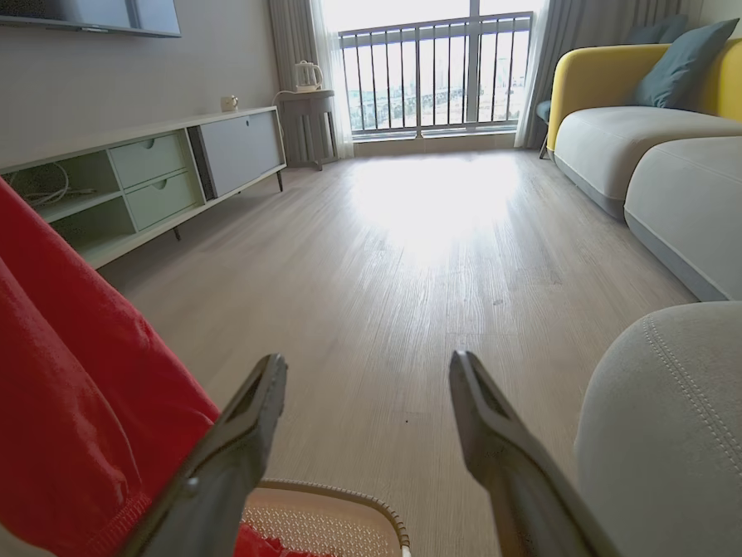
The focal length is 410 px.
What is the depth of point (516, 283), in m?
1.27
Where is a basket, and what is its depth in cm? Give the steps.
Location: (325, 520)
Edge pixels: (323, 554), (354, 492)
Size in the image = √((354 - 323)² + (554 - 492)²) = 69 px
True size ≈ 8.7 cm
Distance = focal length × true size / size in the image = 410 × 8.7 / 69 = 51.7 cm
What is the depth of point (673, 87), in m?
1.93
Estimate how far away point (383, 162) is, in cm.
329.8
